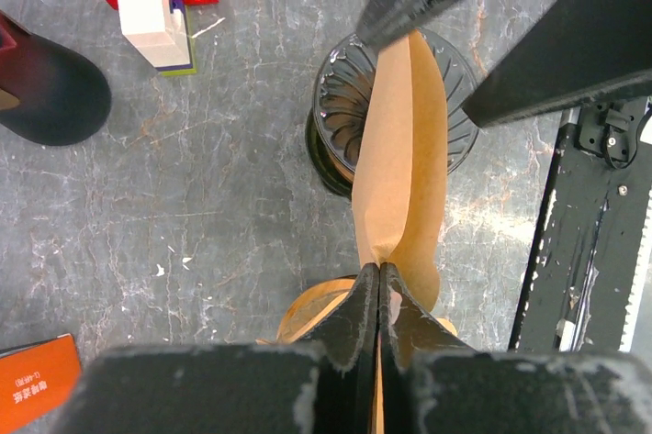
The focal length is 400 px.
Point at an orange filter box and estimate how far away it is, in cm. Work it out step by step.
Position in the image: (36, 369)
Endpoints: (21, 347), (38, 416)
Apparent size = √((38 − 21)² + (416 − 347)²) = 71 px
Physical size ≈ 5.3 cm
Distance = focal length × physical size / apparent size = 400 × 5.3 / 71 = 29.9 cm
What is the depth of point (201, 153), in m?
0.382
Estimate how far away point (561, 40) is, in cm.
12.6
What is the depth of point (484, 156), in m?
0.420
